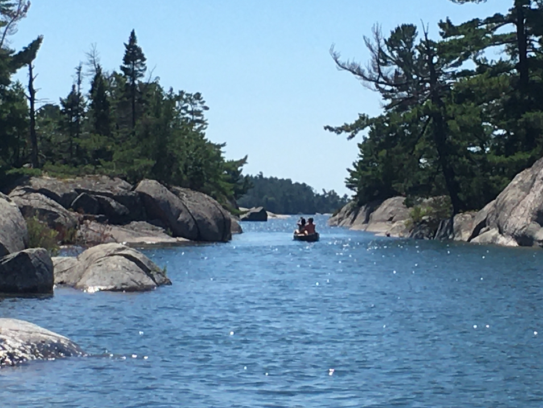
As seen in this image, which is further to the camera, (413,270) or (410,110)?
(410,110)

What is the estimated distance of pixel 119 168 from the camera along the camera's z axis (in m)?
70.5

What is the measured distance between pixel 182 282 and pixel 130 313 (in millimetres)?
9676

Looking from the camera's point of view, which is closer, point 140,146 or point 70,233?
point 70,233

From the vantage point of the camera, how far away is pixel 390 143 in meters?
70.2

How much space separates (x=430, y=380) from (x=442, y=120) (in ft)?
169

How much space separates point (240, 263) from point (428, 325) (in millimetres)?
23595

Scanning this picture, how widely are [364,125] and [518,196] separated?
16.4 metres

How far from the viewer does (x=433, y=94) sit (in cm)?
6697

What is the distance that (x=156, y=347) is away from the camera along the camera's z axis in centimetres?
1957

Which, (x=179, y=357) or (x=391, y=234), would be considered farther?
(x=391, y=234)

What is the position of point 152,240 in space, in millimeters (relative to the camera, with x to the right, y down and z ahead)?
(-7668, 2384, 60688)

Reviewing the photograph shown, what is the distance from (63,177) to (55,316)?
42.5m

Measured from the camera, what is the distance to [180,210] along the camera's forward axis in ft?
218

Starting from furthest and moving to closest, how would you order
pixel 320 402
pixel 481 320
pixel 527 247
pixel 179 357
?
1. pixel 527 247
2. pixel 481 320
3. pixel 179 357
4. pixel 320 402

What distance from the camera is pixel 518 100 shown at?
63.0 m

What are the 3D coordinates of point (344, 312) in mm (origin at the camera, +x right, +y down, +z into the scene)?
(2003, 2987, 25774)

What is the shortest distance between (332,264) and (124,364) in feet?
92.1

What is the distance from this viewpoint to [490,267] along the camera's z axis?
1541 inches

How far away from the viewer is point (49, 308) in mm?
25365

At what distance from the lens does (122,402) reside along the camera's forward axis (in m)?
14.4

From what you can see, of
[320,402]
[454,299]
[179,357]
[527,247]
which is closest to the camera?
[320,402]

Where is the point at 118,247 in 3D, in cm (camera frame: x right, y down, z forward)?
(-519, 147, 3196)
